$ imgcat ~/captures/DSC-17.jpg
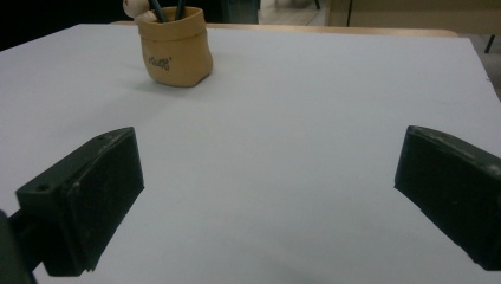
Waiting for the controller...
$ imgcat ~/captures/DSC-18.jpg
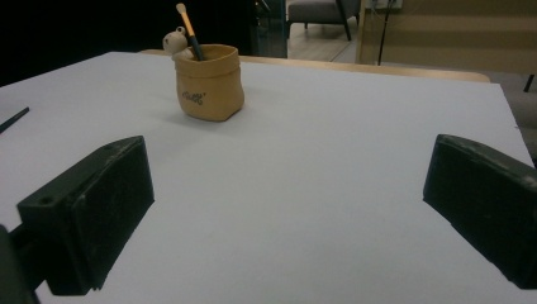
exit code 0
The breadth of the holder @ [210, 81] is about 8 cm.
